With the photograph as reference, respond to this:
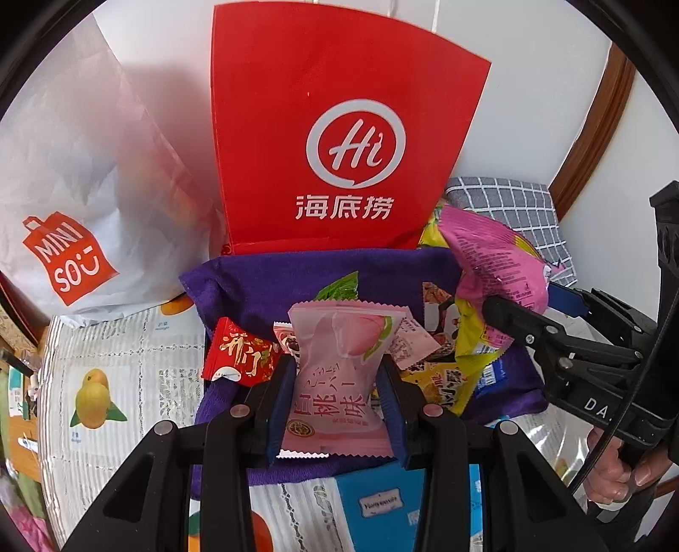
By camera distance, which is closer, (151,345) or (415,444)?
(415,444)

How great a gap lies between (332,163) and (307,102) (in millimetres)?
58

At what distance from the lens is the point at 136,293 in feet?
0.650

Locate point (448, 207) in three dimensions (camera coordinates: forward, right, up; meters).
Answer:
(0.142, 0.070, 0.053)

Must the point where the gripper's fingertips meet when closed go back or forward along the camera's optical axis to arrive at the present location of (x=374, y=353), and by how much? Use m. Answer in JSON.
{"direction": "back", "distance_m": 0.020}

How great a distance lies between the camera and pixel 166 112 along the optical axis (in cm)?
18.4

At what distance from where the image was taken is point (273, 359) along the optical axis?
0.699ft

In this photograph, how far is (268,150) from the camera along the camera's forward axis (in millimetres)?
174

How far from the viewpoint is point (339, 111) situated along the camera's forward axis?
0.158 m

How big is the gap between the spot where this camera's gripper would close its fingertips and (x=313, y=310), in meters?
0.033

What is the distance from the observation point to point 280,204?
0.221 metres

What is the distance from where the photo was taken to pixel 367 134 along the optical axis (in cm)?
18.0

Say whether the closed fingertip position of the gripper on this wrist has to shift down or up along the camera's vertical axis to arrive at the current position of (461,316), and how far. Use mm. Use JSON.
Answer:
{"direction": "up", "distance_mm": 21}

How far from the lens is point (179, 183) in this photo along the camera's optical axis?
0.640ft

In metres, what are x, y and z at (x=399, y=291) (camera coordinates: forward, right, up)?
(0.298, 0.076, 0.004)

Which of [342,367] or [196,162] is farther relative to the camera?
[196,162]

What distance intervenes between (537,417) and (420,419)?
29.5cm

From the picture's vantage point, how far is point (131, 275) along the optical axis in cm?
17.8

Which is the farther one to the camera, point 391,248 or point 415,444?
point 391,248

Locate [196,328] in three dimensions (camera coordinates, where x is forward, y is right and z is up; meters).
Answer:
(0.235, -0.138, -0.033)

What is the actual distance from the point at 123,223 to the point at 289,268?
0.170 metres

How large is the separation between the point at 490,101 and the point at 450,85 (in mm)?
211

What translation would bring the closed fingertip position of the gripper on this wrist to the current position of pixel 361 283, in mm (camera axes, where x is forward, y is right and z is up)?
(164, 31, 47)

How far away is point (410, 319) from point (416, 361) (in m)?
0.053

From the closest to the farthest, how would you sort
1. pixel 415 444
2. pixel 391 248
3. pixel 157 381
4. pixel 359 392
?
pixel 415 444 < pixel 359 392 < pixel 157 381 < pixel 391 248

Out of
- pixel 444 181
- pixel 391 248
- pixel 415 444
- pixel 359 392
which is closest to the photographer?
pixel 415 444

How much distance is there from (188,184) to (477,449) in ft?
0.930
